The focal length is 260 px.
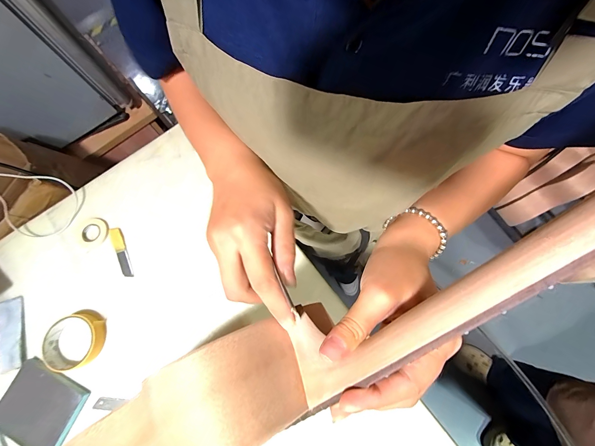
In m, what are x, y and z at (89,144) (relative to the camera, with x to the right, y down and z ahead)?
(-0.544, -0.206, 0.682)

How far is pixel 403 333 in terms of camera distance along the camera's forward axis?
0.139m

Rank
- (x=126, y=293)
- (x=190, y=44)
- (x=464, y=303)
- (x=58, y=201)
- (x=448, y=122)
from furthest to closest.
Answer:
1. (x=58, y=201)
2. (x=126, y=293)
3. (x=190, y=44)
4. (x=448, y=122)
5. (x=464, y=303)

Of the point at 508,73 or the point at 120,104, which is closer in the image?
the point at 508,73

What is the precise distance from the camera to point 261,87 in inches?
6.26

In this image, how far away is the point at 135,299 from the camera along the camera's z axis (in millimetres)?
456

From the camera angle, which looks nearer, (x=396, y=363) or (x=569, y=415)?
(x=396, y=363)

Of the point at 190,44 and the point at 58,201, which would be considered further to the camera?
the point at 58,201

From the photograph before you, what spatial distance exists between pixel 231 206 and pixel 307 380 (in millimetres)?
133

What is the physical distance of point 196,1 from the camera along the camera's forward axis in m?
0.152

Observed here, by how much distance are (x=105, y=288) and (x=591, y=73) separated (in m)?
0.623

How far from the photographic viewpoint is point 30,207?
0.510 meters

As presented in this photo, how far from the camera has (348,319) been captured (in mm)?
170

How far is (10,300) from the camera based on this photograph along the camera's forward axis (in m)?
0.455

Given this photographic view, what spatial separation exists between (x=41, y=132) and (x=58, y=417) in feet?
1.921

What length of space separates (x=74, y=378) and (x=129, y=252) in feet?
0.682

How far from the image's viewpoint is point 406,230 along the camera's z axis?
0.685 feet

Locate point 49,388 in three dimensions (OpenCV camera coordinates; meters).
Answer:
(-0.391, 0.260, 0.410)

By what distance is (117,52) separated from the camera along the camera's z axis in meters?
1.395

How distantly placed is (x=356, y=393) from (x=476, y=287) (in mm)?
86

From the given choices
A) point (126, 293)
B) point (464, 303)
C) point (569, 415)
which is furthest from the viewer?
point (569, 415)

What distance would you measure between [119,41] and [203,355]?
1.849 metres

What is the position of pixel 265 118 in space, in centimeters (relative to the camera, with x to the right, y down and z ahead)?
(-2.1, -6.9, 17.3)
